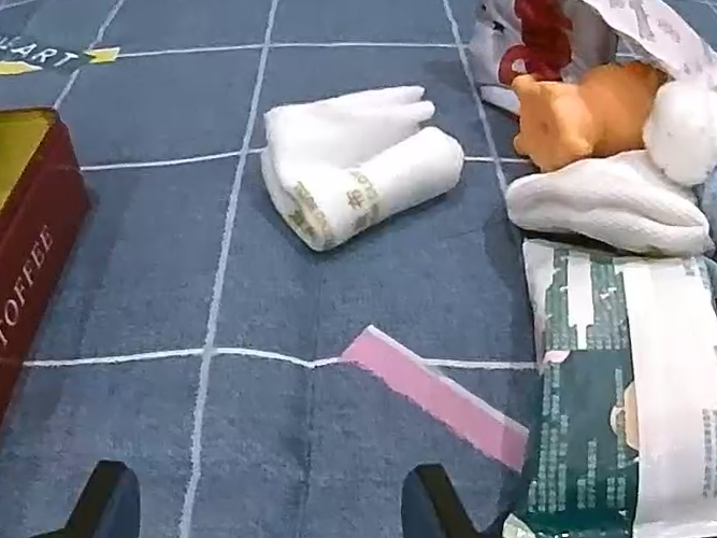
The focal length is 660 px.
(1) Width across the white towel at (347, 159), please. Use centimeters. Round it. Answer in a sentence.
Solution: The estimated width of the white towel at (347, 159) is 6 centimeters.
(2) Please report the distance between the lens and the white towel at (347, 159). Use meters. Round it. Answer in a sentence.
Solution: The z-distance from the camera to the white towel at (347, 159) is 0.27 meters.
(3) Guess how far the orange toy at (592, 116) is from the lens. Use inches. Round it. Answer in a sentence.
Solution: Relative to the camera, the orange toy at (592, 116) sits at a depth of 11 inches.
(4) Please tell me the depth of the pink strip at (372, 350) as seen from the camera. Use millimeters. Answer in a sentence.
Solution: The depth of the pink strip at (372, 350) is 234 millimeters.
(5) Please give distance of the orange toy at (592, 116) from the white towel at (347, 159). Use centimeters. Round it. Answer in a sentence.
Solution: The 3D distance between the orange toy at (592, 116) and the white towel at (347, 159) comes to 12 centimeters.
